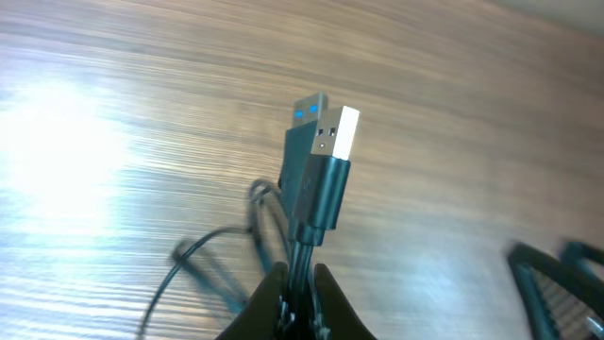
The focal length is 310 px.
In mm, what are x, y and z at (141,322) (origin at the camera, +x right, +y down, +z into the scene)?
(-161, 151, 302)

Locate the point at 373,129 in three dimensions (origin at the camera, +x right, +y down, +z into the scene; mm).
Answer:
(96, -56, 416)

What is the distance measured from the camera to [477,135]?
1.505ft

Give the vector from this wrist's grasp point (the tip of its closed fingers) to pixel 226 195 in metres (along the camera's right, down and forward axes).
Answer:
(-0.086, -0.006, 0.254)

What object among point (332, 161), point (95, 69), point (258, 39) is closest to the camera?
point (332, 161)

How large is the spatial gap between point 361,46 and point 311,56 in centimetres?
8.0

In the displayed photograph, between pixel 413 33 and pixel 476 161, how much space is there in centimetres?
21.8

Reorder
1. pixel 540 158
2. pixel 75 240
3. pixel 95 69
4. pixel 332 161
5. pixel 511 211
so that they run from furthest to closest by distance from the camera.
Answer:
1. pixel 540 158
2. pixel 511 211
3. pixel 95 69
4. pixel 75 240
5. pixel 332 161

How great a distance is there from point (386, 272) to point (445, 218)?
116 millimetres

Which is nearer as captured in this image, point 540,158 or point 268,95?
point 268,95

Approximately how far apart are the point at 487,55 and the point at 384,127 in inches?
9.71

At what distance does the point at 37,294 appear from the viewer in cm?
28.7

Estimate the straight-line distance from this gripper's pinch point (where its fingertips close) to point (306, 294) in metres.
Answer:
0.01

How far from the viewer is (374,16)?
1.516ft

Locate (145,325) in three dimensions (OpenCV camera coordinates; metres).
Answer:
(-0.156, 0.154, 0.302)

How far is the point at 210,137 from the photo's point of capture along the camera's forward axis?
0.36 meters

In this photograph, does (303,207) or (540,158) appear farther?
(540,158)

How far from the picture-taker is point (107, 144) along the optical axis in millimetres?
331

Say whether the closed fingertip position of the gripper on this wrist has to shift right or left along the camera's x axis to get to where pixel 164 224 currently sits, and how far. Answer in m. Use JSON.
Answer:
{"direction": "left", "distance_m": 0.147}

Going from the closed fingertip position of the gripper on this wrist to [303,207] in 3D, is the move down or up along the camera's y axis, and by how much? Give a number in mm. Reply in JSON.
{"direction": "up", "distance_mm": 24}

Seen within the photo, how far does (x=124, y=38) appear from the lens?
36.2 centimetres

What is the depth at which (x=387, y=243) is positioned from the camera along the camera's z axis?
38.4cm

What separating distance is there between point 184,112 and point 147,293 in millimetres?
200

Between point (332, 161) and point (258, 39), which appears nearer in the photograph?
point (332, 161)

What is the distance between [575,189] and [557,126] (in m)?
0.11

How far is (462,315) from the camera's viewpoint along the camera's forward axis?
38.7 centimetres

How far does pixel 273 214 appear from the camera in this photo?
0.36 metres
